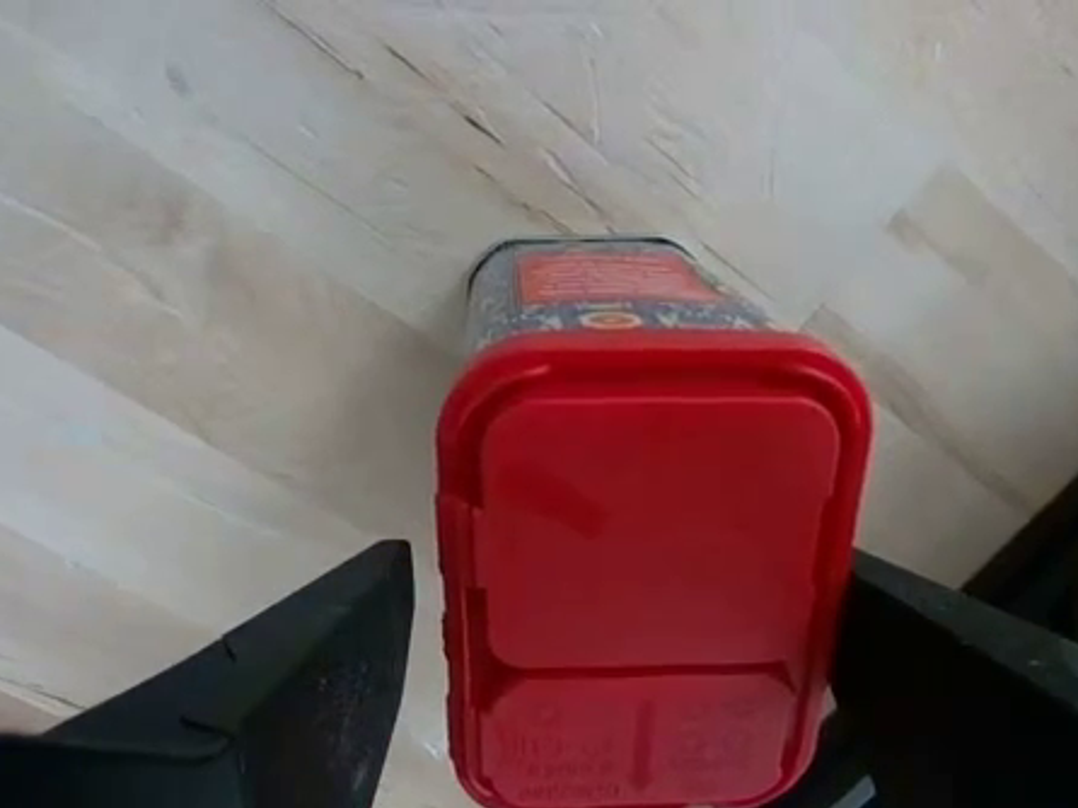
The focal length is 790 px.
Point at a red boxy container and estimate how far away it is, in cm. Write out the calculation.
Pixel: (648, 569)
Opposite edges: (438, 528), (854, 528)
Apparent size = 854 - 438 = 416 px
True size ~ 4.6 cm
Distance from the camera = focal length * true size / apparent size = 790 * 4.6 / 416 = 8.7 cm
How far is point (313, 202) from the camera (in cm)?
15.0
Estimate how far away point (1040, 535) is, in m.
0.186
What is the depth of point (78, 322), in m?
0.157
